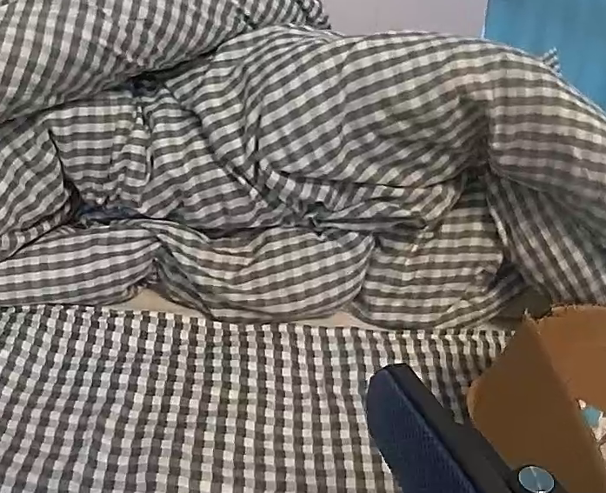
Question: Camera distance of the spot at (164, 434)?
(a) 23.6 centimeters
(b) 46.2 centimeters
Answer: b

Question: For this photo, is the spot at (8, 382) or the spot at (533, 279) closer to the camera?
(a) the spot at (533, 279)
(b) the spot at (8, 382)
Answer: b

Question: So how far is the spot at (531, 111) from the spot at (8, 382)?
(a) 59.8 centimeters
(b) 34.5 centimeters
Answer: a

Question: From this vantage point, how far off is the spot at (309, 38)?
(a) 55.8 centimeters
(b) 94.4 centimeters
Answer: a

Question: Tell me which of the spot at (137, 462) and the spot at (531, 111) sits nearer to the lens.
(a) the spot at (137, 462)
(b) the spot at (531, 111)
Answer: a

